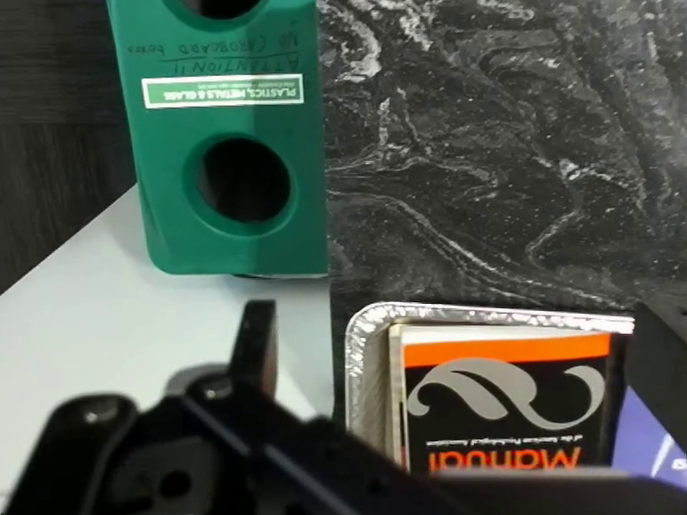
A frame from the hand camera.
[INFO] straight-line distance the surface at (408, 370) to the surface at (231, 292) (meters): 0.41
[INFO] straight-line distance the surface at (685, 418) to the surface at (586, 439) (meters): 0.52
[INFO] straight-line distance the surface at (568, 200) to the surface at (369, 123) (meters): 0.19
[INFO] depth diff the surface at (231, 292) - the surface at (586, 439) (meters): 0.31
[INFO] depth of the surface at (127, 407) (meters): 0.11
